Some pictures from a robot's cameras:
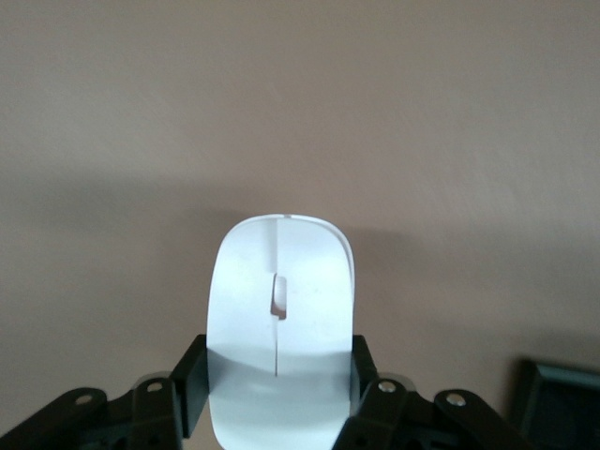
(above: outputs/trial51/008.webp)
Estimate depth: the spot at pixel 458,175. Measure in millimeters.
It's roughly 199 mm from the lens.
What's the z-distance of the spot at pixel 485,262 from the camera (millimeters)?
203 mm.
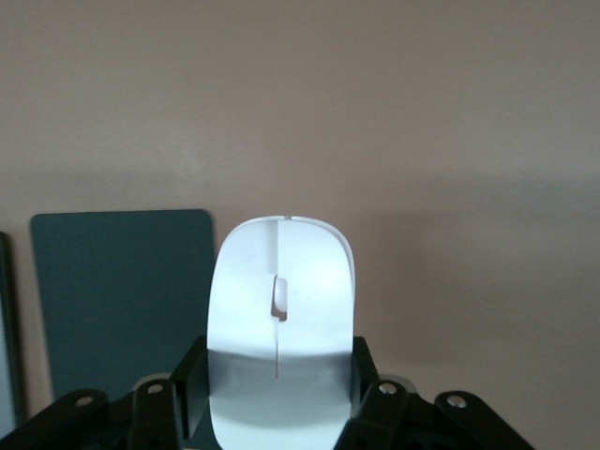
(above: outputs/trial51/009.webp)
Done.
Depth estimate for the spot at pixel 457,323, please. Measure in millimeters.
I'd say 273 mm.
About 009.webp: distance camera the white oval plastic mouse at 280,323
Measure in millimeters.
Estimated at 134 mm.
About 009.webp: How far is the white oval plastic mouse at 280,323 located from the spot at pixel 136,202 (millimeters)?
Roughly 207 mm.
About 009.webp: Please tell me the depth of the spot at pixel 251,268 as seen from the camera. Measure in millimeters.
135 mm, roughly.
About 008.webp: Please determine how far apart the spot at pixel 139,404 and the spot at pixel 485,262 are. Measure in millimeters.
Roughly 182 mm.
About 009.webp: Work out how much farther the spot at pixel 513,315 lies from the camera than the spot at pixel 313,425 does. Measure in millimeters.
My estimate is 129 mm.
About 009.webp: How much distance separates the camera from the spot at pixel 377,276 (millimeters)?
Roughly 275 mm.
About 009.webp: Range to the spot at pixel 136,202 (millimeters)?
Approximately 289 mm.
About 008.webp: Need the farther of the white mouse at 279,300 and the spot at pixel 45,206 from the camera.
The spot at pixel 45,206 is further.
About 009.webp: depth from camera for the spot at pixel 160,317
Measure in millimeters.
The camera is 299 mm from the spot at pixel 160,317.
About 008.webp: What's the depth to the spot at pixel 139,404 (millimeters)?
Close to 105 mm.
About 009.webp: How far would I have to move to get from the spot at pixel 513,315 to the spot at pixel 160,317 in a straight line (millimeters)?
My estimate is 275 mm.
